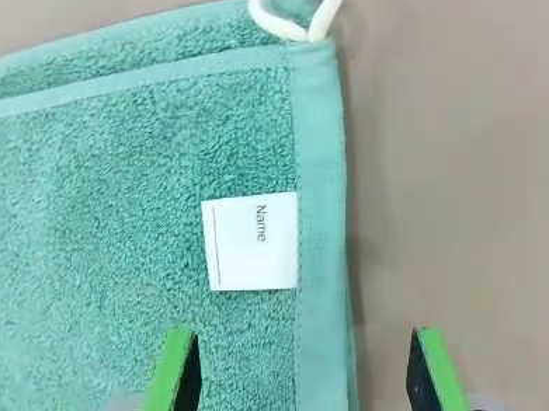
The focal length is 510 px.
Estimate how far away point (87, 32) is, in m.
0.179
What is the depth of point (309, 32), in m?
0.158
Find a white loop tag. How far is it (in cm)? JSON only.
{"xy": [277, 25], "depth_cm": 15.9}
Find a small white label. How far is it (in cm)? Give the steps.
Location: (252, 229)
Edges: (249, 196), (252, 289)
Size in the image = sqrt((252 - 249)^2 + (289 - 196)^2) = 93 px
Real size: about 3.3 cm
Distance from the camera = focal length * real size / size in the image = 510 * 3.3 / 93 = 18.1 cm
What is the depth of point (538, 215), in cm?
16.0
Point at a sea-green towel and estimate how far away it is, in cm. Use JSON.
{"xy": [24, 260], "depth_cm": 20.4}
